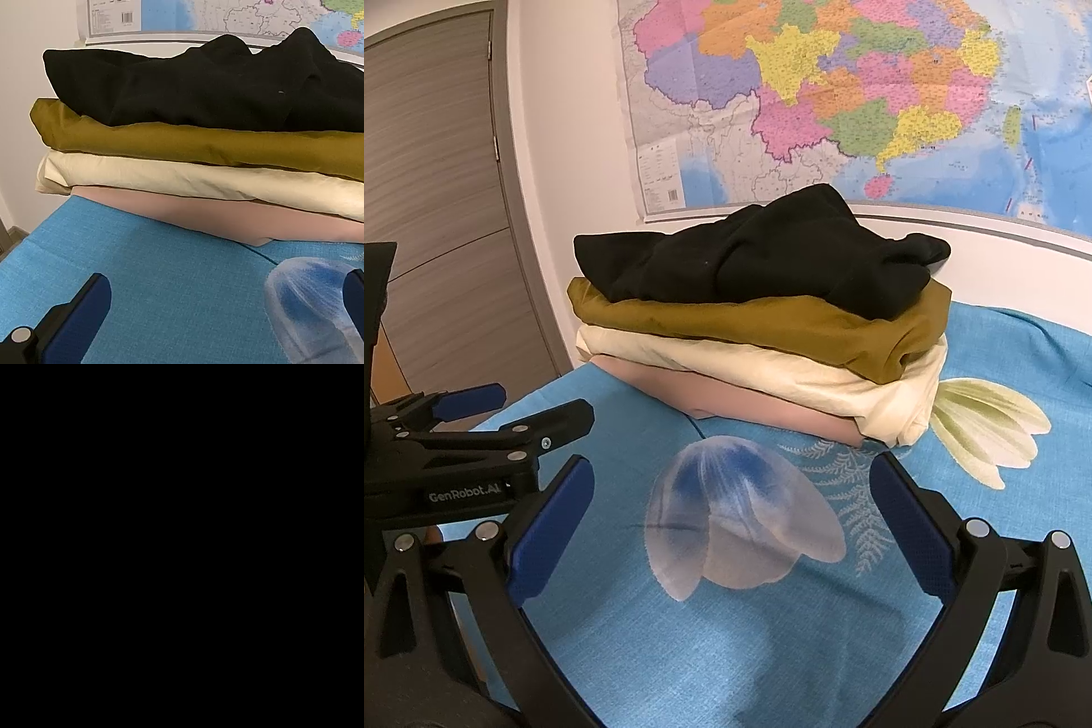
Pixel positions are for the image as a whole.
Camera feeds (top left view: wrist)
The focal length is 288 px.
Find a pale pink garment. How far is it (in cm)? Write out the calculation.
Position in the image: (248, 218)
Endpoints: (229, 239), (235, 201)
Size in pixels = sqrt((235 - 229)^2 + (239 - 201)^2) = 38 px
Real size: about 3.6 cm
Depth = focal length * real size / size in pixels = 288 * 3.6 / 38 = 27.3 cm
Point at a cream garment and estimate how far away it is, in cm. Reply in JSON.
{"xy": [225, 183], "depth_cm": 24.3}
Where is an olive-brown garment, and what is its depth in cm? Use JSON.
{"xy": [225, 148], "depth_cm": 23.5}
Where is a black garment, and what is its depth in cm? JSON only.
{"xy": [234, 92], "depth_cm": 22.7}
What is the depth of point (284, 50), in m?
0.249
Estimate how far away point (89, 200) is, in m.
0.299
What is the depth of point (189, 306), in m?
0.207
